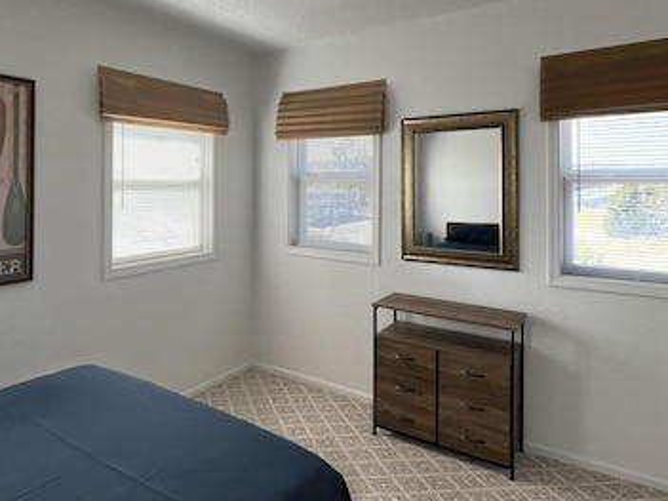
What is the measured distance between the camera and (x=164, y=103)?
3.21m

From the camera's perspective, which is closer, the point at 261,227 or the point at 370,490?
the point at 370,490

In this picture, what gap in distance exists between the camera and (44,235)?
108 inches

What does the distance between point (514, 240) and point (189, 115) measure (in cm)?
240

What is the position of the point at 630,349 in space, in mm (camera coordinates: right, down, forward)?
(1619, 535, 2483)

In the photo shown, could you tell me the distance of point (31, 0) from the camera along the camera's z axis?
2.60 meters

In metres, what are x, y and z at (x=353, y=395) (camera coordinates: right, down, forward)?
(0.16, 1.10, 3.59)

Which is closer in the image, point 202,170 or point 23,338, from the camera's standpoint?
point 23,338

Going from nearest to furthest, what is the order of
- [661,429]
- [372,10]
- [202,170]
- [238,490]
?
[238,490] → [661,429] → [372,10] → [202,170]

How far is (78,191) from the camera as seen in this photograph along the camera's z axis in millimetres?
2894

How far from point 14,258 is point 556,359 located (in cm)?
312

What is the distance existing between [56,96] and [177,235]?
1240 mm

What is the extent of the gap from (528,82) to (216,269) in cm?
265

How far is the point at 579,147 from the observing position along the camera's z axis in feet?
8.55

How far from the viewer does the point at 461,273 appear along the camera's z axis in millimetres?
3035

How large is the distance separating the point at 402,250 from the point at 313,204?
3.09 feet

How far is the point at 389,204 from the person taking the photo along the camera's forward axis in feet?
10.9

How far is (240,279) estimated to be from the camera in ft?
13.2

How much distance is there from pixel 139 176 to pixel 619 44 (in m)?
3.09

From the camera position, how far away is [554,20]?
2.60 m

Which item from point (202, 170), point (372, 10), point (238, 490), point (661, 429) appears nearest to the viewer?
point (238, 490)

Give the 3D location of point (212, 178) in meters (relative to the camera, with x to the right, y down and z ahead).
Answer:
(-0.96, -0.58, 3.73)

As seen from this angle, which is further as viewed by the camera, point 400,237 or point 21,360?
point 400,237
